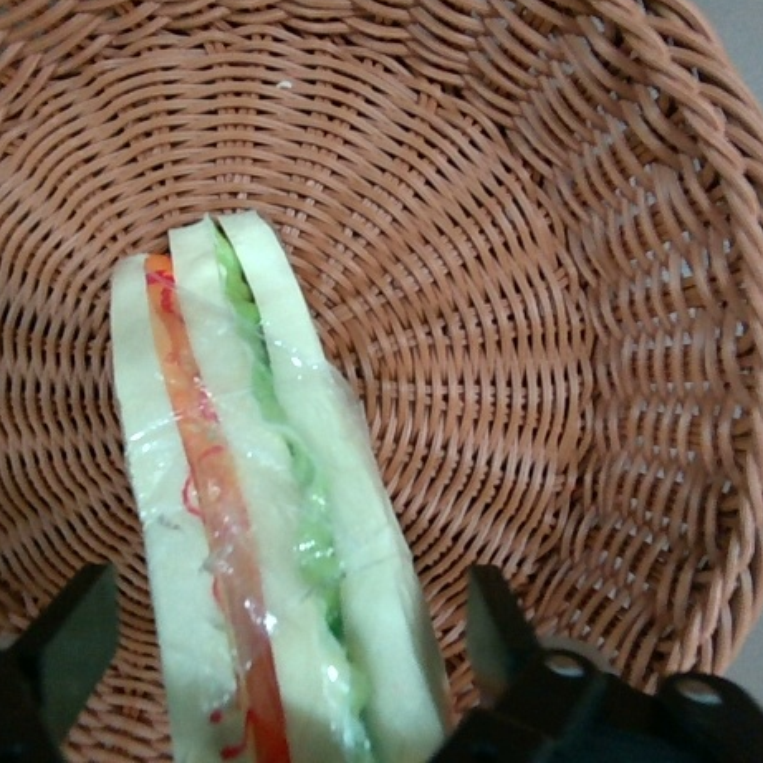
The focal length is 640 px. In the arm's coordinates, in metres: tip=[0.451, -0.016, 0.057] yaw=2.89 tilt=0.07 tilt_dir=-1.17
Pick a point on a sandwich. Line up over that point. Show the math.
Sandwich: at (255, 532)
Going straight down, the gripper lands at: (296, 579)
Error right in the image ≈ -0.004 m
Error up in the image ≈ 0.024 m
Image right, in the arm's axes = (cos(yaw), sin(yaw)) = (cos(2.89), sin(2.89)) = (-0.969, 0.249)
Image up, in the arm's axes = (-sin(yaw), cos(yaw)) = (-0.249, -0.969)
Move = error right * image right + error up * image up = -0.004 * (-0.969, 0.249) + 0.024 * (-0.249, -0.969) = (-0.002, -0.024) m
Goal = tip + move = (0.451, -0.016) + (-0.002, -0.024) = (0.449, -0.040) m
Distance to move = sqrt((-0.002)^2 + (-0.024)^2) = 0.024 m
Lined up before the move (within 0.02 m)? 0.024 >= 0.02, so no
